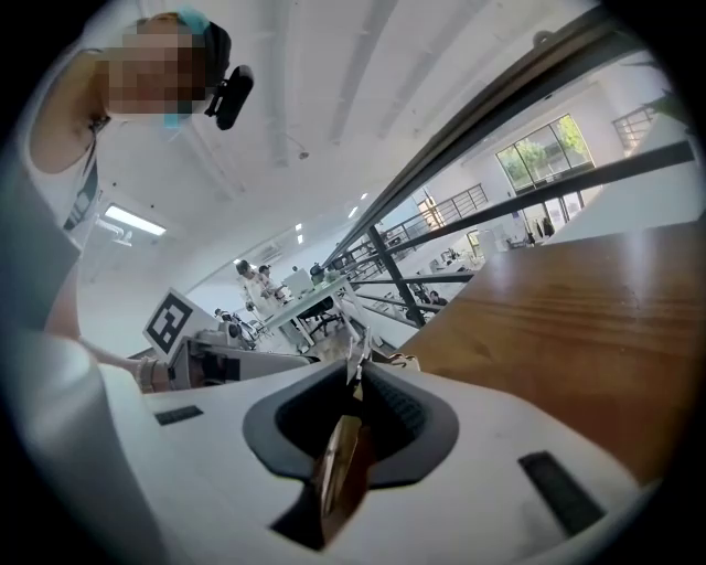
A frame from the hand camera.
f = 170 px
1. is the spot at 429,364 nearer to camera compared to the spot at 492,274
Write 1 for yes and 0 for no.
1
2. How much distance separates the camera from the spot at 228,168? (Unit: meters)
2.27 m
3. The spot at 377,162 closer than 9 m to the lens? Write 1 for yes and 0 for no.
1
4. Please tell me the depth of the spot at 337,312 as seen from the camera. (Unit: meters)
3.33 m
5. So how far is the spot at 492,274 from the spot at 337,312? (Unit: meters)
3.25 m
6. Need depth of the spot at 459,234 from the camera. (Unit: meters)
4.51 m
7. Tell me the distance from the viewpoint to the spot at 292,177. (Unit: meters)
3.47 m
